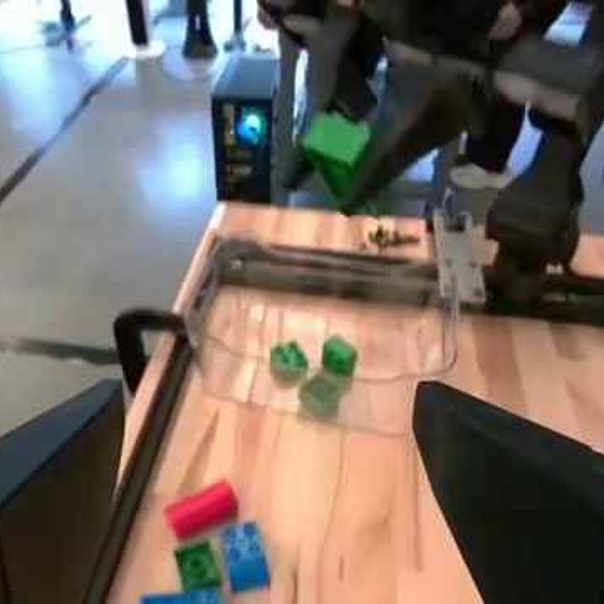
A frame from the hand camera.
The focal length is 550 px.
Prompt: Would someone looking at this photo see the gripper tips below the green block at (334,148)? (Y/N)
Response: Y.

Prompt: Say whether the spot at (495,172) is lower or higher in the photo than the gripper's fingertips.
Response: The spot at (495,172) is higher in the photo.

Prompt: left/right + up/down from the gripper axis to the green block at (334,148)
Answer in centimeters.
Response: The sideways and vertical offset from the gripper's axis to the green block at (334,148) is 4.5 cm right and 3.8 cm up.

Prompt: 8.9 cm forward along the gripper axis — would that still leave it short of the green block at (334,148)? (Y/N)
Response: Y

